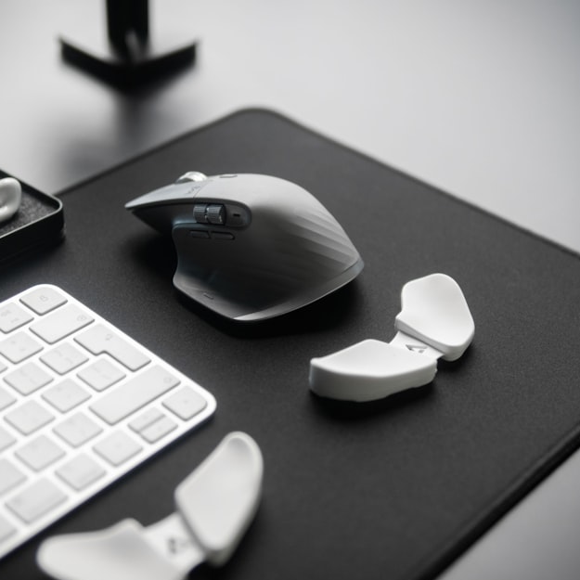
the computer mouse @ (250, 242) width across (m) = 0.067
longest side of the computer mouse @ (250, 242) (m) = 0.111
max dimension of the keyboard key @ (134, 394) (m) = 0.037
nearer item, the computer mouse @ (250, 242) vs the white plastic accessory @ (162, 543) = white plastic accessory
